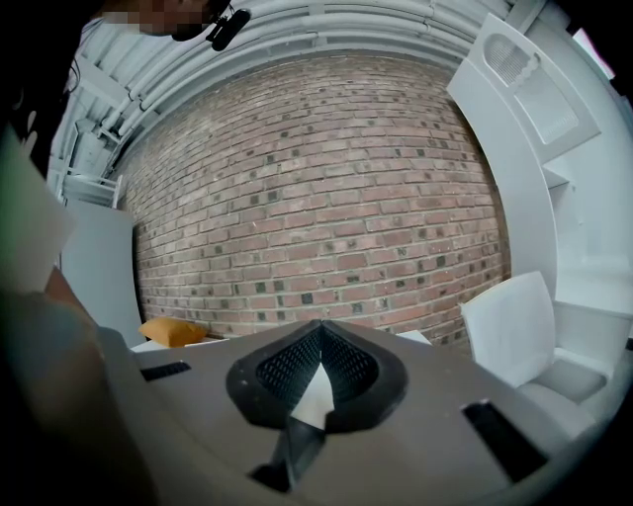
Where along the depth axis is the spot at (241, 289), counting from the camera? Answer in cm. 56.3 cm
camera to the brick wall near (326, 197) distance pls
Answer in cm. 54.3 cm
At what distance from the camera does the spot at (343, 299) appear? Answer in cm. 52.5 cm
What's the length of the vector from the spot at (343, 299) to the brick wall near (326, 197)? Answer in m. 0.385 m
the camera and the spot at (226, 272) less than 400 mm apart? no
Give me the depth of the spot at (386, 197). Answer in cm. 52.3 cm
